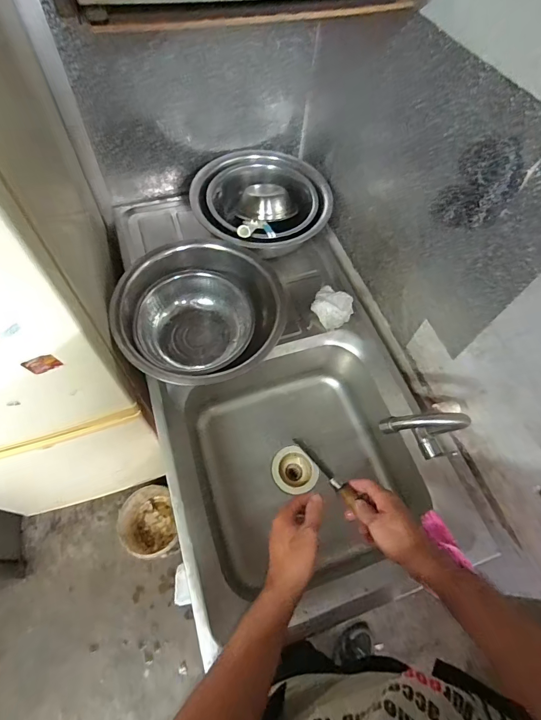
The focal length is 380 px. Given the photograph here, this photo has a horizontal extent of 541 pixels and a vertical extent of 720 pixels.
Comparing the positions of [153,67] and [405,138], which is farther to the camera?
[153,67]

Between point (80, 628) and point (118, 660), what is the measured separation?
0.513 feet

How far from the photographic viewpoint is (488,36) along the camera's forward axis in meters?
0.45

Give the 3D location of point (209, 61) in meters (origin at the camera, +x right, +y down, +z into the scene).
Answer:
(-0.135, -0.658, 0.794)

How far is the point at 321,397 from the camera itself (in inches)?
36.63

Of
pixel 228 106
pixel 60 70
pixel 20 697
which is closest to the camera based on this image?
pixel 60 70

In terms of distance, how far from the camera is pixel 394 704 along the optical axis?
319 millimetres

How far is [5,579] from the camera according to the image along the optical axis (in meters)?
1.24

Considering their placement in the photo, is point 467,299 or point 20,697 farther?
point 20,697

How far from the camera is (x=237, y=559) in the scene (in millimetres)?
769

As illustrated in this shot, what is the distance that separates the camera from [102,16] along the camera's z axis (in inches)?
16.20

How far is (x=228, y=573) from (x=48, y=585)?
2.957 ft

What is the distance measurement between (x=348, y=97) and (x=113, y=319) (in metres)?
0.67

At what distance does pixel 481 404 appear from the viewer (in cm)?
63.4

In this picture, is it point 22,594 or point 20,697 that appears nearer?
point 20,697

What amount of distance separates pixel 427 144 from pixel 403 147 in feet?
0.23

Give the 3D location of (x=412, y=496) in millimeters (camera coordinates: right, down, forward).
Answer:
(295, 284, 803)

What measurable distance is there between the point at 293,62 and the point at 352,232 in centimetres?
41.9

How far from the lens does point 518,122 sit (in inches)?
17.53

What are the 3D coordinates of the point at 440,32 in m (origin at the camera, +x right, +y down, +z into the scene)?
(0.238, -0.458, 0.511)

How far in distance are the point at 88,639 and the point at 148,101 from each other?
1522 mm

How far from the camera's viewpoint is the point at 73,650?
118.2 cm

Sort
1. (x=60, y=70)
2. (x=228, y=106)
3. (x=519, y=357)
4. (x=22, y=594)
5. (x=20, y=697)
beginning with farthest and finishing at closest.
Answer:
(x=22, y=594) → (x=20, y=697) → (x=228, y=106) → (x=60, y=70) → (x=519, y=357)
